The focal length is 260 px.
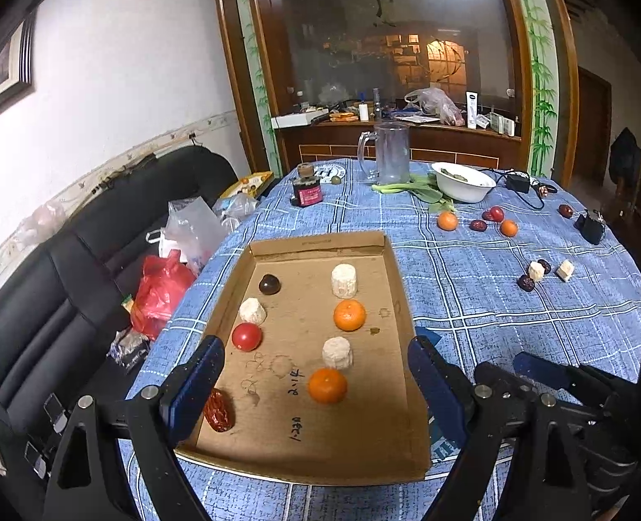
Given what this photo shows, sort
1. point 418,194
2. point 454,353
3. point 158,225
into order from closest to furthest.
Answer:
point 454,353
point 418,194
point 158,225

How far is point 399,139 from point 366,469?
0.556 meters

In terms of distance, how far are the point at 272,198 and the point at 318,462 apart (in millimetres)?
528

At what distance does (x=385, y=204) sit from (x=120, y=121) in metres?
1.299

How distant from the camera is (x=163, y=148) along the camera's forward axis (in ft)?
3.603

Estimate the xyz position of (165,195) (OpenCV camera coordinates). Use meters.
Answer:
(-0.704, -0.302, 0.983)

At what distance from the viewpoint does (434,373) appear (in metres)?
0.082

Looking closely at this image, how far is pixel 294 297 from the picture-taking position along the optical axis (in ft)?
1.048

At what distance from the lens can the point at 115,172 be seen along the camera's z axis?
0.878 metres

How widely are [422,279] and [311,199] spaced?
0.961 ft

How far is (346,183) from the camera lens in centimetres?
60.8

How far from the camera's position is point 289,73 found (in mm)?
1148

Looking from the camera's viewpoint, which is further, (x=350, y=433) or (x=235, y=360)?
(x=235, y=360)

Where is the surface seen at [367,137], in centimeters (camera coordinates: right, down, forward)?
(10.0, -26.4, 49.7)

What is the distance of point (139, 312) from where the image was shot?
56.8cm

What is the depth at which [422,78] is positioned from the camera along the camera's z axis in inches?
35.03

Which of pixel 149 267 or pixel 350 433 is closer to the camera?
pixel 350 433
